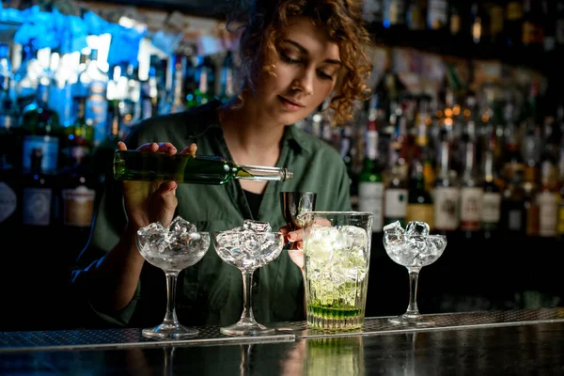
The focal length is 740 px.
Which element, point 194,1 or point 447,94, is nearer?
point 194,1

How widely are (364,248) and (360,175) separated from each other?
5.57ft

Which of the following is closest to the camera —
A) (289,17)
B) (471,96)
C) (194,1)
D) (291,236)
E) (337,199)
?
(291,236)

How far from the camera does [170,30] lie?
2.84 meters

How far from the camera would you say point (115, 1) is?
271 cm

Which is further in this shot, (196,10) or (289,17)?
(196,10)

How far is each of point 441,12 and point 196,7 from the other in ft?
3.74

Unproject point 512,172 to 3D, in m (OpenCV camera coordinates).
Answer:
(1.02, -0.07, 3.25)

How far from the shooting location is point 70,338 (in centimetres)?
104

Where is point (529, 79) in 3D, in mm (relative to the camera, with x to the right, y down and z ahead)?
(1241, -544, 3697)

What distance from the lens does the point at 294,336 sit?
1.10m

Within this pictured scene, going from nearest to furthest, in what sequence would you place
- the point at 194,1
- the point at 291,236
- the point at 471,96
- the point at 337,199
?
1. the point at 291,236
2. the point at 337,199
3. the point at 194,1
4. the point at 471,96

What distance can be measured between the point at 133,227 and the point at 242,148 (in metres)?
0.53

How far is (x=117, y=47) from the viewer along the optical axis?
8.95 ft

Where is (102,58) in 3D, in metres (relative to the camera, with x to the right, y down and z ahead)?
(-0.66, -0.47, 2.70)

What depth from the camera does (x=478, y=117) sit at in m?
3.37

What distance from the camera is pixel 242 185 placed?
1.81m

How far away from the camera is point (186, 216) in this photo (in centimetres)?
173

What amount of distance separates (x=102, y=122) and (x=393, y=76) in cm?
133

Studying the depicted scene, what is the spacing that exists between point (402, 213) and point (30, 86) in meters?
1.41

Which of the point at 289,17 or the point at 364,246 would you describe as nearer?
the point at 364,246

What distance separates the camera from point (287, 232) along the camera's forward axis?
1.25 metres

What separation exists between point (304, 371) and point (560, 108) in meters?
2.93
